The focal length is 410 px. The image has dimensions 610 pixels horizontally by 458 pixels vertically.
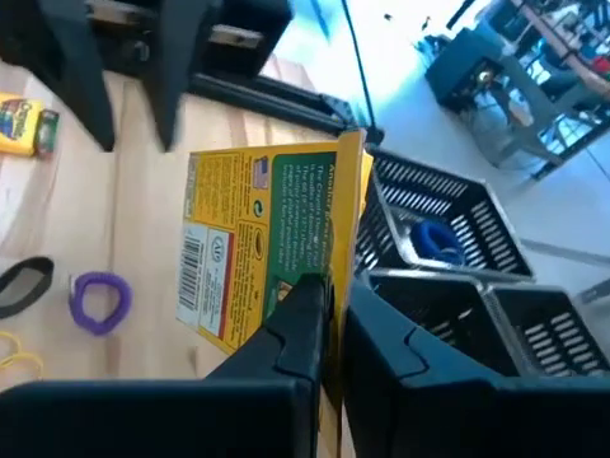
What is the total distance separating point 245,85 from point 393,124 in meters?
2.217

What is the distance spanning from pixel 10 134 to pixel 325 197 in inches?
15.93

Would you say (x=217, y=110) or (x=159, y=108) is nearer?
(x=159, y=108)

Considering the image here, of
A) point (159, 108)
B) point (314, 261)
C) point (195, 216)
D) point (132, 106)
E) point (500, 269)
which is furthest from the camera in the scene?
point (132, 106)

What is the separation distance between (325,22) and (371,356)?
3.425 meters

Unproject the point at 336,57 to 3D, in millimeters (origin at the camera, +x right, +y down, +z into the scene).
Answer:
(210, -1169, 2831)

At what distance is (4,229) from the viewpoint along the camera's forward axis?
343mm

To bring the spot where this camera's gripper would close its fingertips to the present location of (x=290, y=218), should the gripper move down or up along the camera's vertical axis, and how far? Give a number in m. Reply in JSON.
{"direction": "up", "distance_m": 0.021}

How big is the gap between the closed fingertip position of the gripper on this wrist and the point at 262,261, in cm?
2.8

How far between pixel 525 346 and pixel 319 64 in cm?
257.2

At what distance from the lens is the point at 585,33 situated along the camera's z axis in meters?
2.978

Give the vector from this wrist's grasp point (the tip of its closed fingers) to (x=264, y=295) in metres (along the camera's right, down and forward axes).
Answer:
(-0.020, 0.002, 0.015)

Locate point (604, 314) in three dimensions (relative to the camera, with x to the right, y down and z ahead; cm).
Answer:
(173.8, 49.9, 243.3)

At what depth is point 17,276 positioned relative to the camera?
1.068 feet

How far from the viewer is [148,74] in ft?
0.619

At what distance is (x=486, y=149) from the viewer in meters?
3.083

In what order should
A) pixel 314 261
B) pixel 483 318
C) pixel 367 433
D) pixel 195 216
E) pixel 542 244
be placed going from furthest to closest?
pixel 542 244 → pixel 483 318 → pixel 195 216 → pixel 314 261 → pixel 367 433

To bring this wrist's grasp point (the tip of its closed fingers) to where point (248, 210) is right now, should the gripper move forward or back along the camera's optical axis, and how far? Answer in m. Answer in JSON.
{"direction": "forward", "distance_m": 0.024}

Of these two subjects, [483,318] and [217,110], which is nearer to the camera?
[483,318]

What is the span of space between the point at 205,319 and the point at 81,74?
11.0 centimetres

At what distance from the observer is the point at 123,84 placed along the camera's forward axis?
51.2 centimetres

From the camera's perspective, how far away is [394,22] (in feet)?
12.383

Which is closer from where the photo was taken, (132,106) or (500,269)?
(500,269)

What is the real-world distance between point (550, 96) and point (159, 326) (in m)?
3.310

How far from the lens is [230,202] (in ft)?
0.462

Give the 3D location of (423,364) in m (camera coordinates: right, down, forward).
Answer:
(0.018, 0.020, 0.062)

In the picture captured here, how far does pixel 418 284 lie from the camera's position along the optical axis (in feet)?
0.912
